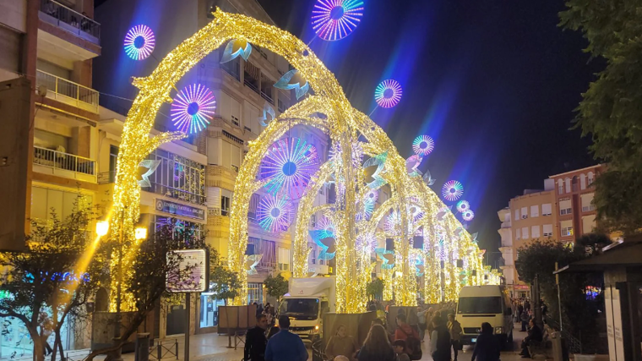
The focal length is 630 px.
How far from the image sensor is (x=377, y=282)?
5272 centimetres

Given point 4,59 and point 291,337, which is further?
point 4,59

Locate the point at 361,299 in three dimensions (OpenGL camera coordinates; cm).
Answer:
(137, -399, -2120)

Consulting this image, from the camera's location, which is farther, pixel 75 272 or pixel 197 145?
pixel 197 145

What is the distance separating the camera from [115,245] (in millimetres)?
15875

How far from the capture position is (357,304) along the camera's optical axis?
811 inches

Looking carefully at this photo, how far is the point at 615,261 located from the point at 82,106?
2471 centimetres

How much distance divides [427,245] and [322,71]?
1859 cm

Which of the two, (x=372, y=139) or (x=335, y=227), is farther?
(x=335, y=227)

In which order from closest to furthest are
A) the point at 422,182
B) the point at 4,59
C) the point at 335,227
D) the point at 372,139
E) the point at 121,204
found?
the point at 121,204 < the point at 4,59 < the point at 372,139 < the point at 422,182 < the point at 335,227

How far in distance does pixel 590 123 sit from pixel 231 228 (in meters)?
19.4

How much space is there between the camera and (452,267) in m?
46.5

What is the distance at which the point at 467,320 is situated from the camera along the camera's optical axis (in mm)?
26188

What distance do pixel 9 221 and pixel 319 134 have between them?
67.6 metres

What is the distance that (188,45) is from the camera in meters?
21.1

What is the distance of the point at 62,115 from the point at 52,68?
2.55 meters

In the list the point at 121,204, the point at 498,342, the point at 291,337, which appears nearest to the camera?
the point at 291,337

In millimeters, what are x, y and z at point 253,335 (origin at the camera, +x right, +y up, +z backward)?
(-1179, -2714, -11109)

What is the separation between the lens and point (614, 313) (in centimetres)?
1226

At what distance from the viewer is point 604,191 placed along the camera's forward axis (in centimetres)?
1381

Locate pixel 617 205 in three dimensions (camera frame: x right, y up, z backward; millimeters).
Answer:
(6361, -525, -13555)

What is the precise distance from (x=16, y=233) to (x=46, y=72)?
2823 cm

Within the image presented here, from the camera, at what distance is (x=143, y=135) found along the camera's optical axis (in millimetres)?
19516
